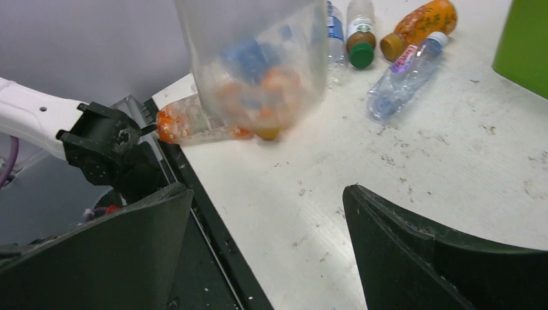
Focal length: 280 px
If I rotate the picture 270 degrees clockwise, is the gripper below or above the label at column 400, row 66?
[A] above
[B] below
B
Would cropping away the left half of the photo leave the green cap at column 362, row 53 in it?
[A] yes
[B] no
A
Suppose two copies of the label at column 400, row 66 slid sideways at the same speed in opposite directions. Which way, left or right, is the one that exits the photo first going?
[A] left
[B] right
B
